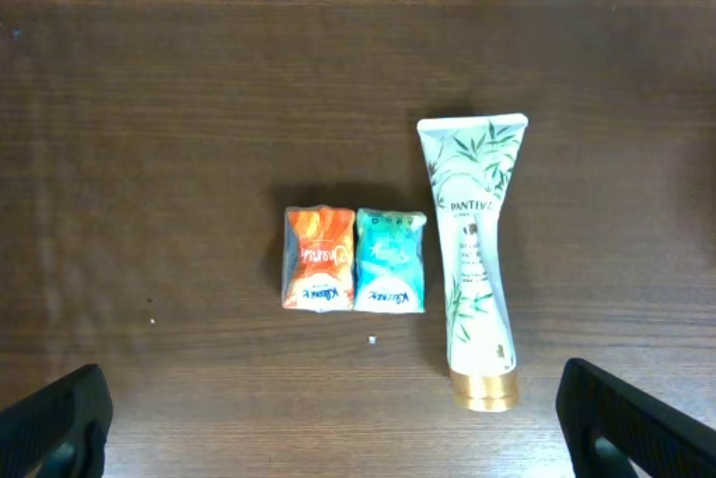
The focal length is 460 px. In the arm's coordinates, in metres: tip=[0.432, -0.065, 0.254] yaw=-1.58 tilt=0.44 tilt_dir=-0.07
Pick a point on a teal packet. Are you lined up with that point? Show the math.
Teal packet: pixel (390, 230)
Spot straight below the gripper: (327, 267)
Gap right in the picture ≈ 0.045 m
Gap up in the picture ≈ 0.026 m
Picture right, in the arm's axes = (cos(yaw), sin(yaw)) = (cos(-1.58), sin(-1.58)) = (-0.009, -1.000)
Picture up, in the arm's axes = (-sin(yaw), cos(yaw)) = (1.000, -0.009)
Move = gap right × picture right + gap up × picture up = 0.045 × (-0.009, -1.000) + 0.026 × (1.000, -0.009) = (0.026, -0.045) m
New position = tip + move = (0.432, -0.065) + (0.026, -0.045) = (0.458, -0.110) m
Length of the move = √(0.026² + (-0.045)²) = 0.052 m
Lined up (within 0.02 m)? 0.052 ≥ 0.02, so no
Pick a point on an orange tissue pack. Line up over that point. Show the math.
Orange tissue pack: pixel (318, 241)
Spot straight below the gripper: (327, 267)
Gap right in the picture ≈ -0.006 m
Gap up in the picture ≈ 0.018 m
Picture right, in the arm's axes = (cos(yaw), sin(yaw)) = (cos(-1.58), sin(-1.58)) = (-0.009, -1.000)
Picture up, in the arm's axes = (-sin(yaw), cos(yaw)) = (1.000, -0.009)
Move = gap right × picture right + gap up × picture up = -0.006 × (-0.009, -1.000) + 0.018 × (1.000, -0.009) = (0.018, 0.006) m
New position = tip + move = (0.432, -0.065) + (0.018, 0.006) = (0.450, -0.059) m
Length of the move = √(0.018² + 0.006²) = 0.019 m
Lined up to begin with (within 0.02 m)? 0.019 < 0.02, so yes
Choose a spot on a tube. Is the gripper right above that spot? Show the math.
Tube: pixel (471, 143)
Spot straight below the gripper: (327, 267)
Gap right in the picture ≈ 0.101 m
Gap up in the picture ≈ 0.089 m
Picture right, in the arm's axes = (cos(yaw), sin(yaw)) = (cos(-1.58), sin(-1.58)) = (-0.009, -1.000)
Picture up, in the arm's axes = (-sin(yaw), cos(yaw)) = (1.000, -0.009)
Move = gap right × picture right + gap up × picture up = 0.101 × (-0.009, -1.000) + 0.089 × (1.000, -0.009) = (0.088, -0.102) m
New position = tip + move = (0.432, -0.065) + (0.088, -0.102) = (0.520, -0.167) m
Length of the move = √(0.088² + (-0.102)²) = 0.135 m
Lined up (within 0.02 m)? 0.135 ≥ 0.02, so no
